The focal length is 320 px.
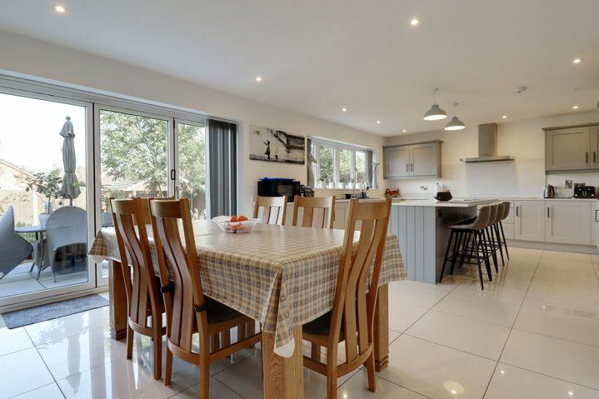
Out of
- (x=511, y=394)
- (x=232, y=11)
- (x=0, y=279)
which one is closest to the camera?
(x=511, y=394)

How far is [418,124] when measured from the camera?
652 cm

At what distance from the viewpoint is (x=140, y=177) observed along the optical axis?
12.4 feet

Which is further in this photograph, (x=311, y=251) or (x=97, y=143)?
(x=97, y=143)

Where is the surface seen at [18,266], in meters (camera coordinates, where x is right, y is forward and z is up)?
(-2.70, 3.03, -0.64)

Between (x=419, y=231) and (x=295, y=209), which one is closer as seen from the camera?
(x=295, y=209)

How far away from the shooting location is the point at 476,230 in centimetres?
352

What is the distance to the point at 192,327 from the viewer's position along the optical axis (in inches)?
61.3

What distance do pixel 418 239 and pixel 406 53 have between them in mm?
2034

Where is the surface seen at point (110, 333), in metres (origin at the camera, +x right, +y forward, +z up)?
(-1.43, 2.37, -1.01)

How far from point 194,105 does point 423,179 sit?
5.56 metres

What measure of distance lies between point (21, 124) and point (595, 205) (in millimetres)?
7729

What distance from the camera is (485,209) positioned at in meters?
3.44

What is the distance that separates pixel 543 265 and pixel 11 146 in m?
6.48

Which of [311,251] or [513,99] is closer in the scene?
[311,251]

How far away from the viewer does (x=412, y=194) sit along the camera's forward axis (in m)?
7.71

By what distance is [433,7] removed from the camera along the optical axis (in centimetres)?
242

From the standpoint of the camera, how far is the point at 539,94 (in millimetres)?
4544

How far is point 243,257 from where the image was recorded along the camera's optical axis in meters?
1.27

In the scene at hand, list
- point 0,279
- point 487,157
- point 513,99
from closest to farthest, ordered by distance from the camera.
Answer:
1. point 0,279
2. point 513,99
3. point 487,157

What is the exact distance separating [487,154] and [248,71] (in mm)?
5238

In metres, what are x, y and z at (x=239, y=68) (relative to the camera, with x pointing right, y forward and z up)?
(-0.68, 3.57, 1.48)

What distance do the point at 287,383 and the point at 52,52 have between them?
351 centimetres
